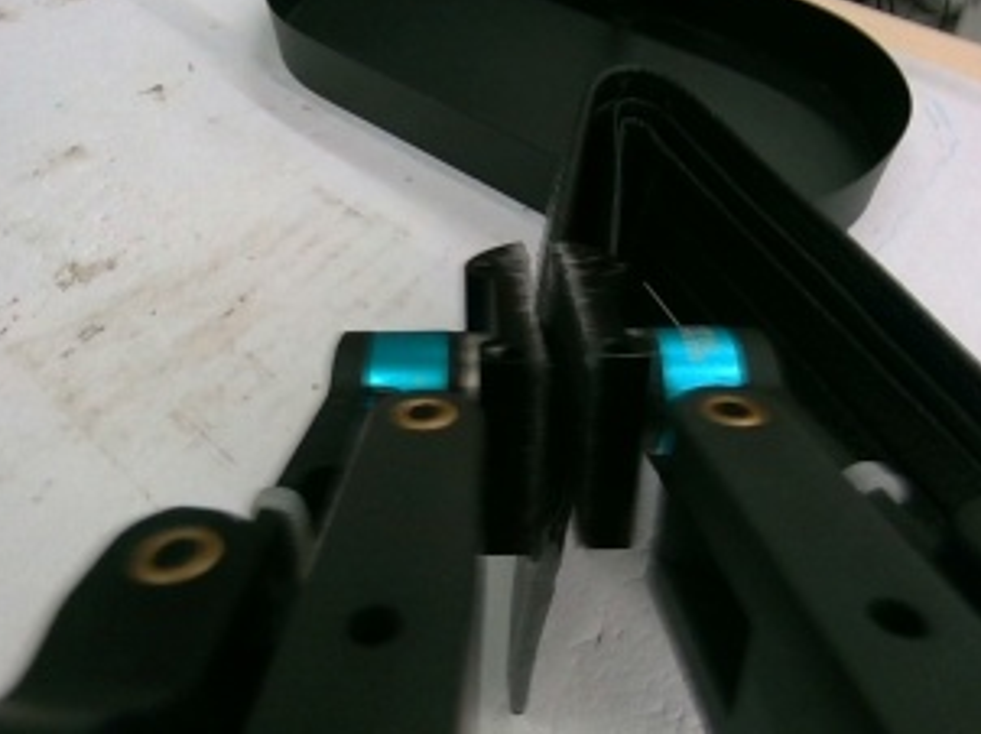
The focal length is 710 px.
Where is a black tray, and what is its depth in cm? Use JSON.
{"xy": [459, 43], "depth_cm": 34.1}
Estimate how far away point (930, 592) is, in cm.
5.3
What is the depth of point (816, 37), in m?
0.30
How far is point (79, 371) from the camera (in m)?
0.23
